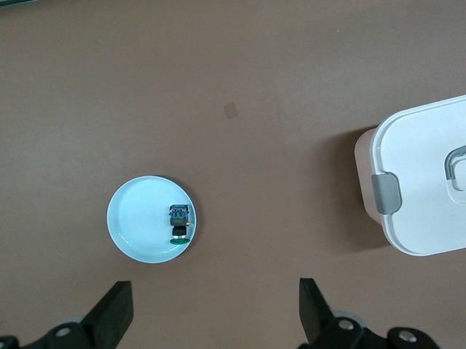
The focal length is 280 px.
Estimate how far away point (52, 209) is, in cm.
59.9
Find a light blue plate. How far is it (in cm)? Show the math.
Location: (138, 218)
Edge pixels: (151, 176), (151, 262)
Span in the image = 262 - 176 = 86 px
Actual span ≈ 18.4 cm
Depth = focal length · actual span / span in the image = 280 · 18.4 / 86 = 59.9 cm
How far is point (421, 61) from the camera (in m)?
0.56
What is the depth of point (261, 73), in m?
0.57
